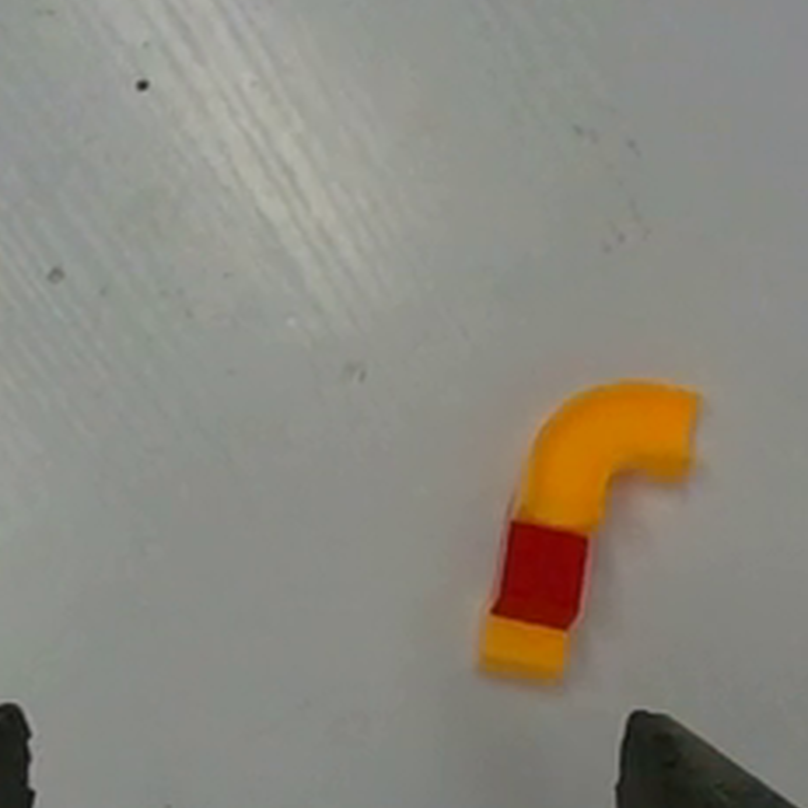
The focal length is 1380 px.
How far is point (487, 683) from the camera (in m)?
0.280
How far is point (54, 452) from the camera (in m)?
0.277
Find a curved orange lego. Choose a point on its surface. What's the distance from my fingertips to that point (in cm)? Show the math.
Where the fingertips would meet: at (318, 743), depth ≈ 14.9 cm
Curved orange lego: at (624, 424), depth ≈ 26.8 cm
Ahead = object depth − fingertip depth = 26.8 − 14.9 = 11.9 cm
Right of the fingertips ≈ 5.5 cm
Down from the fingertips ≈ -4.7 cm
Total distance = √(ahead² + right² + down²) = √(11.9² + 5.5² + (-4.7)²) = 13.9 cm
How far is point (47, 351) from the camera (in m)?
0.277
